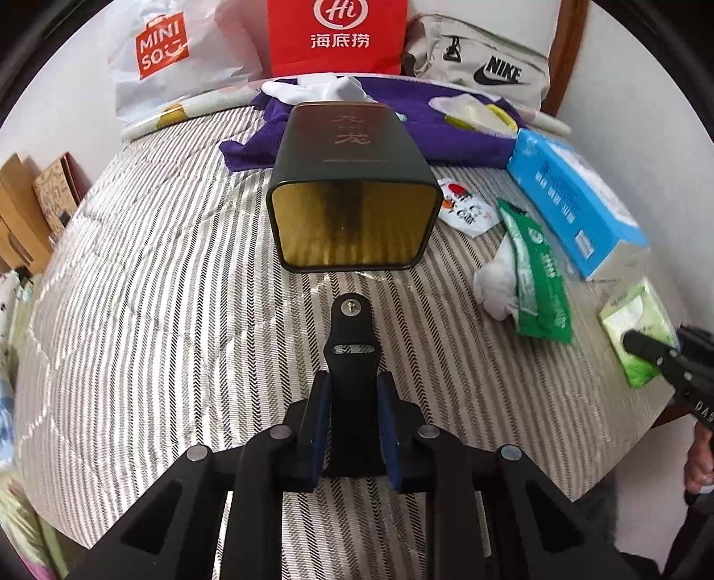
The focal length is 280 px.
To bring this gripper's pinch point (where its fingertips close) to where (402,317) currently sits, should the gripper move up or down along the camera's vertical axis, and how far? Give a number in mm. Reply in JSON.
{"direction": "up", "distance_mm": 30}

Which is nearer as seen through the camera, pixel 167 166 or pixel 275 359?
pixel 275 359

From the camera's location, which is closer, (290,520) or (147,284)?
(290,520)

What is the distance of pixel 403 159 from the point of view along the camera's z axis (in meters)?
0.115

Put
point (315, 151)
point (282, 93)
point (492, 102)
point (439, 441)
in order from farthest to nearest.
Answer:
point (492, 102) > point (282, 93) > point (315, 151) > point (439, 441)

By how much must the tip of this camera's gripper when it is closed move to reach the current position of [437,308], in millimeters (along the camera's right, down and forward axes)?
(48, -35, 19)

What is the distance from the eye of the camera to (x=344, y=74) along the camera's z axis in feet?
0.963

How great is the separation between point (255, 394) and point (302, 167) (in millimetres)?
106

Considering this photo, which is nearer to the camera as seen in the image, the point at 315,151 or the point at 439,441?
the point at 439,441

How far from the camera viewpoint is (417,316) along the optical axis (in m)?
0.147

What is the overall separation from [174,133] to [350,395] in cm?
41.4

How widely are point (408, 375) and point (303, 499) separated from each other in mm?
78

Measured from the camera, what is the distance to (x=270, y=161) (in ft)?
0.680

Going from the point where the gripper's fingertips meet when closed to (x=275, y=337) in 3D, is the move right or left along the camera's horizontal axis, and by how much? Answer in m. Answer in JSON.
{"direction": "left", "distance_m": 0.039}

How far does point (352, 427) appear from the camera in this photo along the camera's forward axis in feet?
0.371

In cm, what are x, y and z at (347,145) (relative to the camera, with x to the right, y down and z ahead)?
(-0.2, -8.1, 11.8)

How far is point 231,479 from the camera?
0.064 m

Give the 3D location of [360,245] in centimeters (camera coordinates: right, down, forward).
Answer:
(0.4, -3.4, 14.1)

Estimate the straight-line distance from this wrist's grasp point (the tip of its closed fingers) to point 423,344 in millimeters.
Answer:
42

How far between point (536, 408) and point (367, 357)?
0.103 metres

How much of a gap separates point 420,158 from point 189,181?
0.695 ft

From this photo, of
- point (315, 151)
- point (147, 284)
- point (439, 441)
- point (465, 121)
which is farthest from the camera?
point (465, 121)

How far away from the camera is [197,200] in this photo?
0.628 ft

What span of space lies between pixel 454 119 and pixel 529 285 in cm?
25.8

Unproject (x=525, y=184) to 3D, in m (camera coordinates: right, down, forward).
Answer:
(0.177, -0.128, 0.217)

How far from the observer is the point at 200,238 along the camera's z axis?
169 mm

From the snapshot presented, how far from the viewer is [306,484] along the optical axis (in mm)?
65
